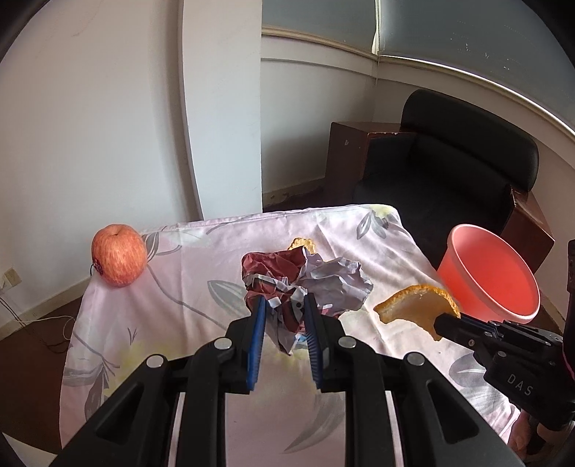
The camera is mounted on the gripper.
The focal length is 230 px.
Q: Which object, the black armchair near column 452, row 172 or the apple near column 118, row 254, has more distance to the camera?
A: The black armchair is further.
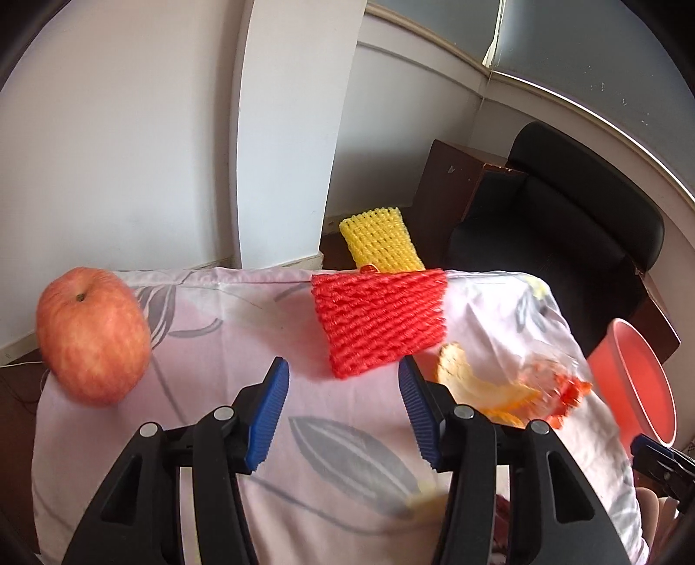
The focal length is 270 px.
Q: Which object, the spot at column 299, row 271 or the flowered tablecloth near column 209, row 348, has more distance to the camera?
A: The spot at column 299, row 271 is further.
